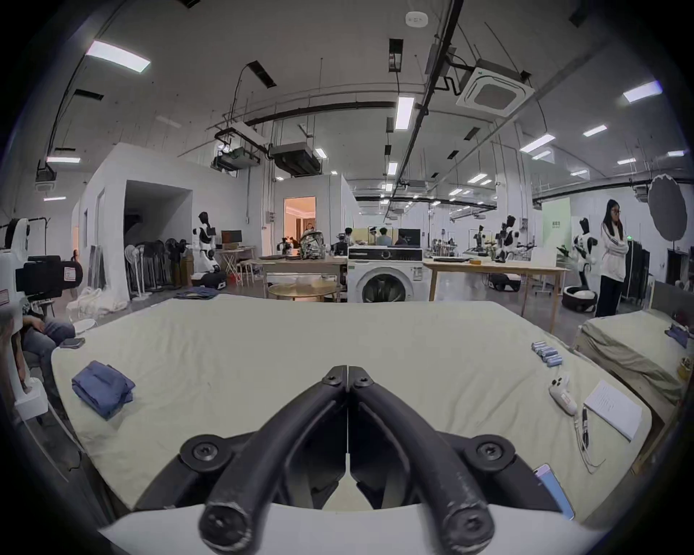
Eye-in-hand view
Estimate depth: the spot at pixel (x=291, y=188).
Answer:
around 6.36 m
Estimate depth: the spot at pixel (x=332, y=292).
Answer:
around 1.89 m
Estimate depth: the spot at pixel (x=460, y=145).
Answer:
around 6.73 m
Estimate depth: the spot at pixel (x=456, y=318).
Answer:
around 0.84 m
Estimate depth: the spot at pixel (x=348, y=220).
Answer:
around 7.31 m
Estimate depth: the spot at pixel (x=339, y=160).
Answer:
around 8.23 m
